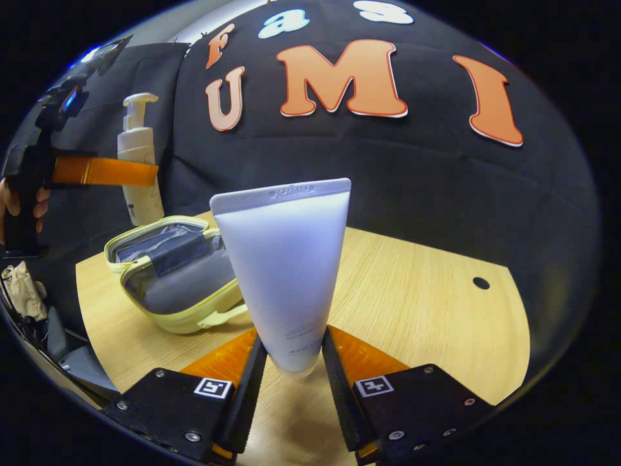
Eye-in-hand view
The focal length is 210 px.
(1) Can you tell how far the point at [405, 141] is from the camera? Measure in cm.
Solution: 42.2cm.
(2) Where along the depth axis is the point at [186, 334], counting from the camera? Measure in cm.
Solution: 25.2cm.
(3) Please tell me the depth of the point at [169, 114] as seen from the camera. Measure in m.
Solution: 0.711m.
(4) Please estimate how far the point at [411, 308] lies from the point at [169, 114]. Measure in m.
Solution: 1.295m.
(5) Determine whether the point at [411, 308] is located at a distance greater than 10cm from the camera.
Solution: Yes.
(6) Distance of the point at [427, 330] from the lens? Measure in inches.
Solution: 10.8in.
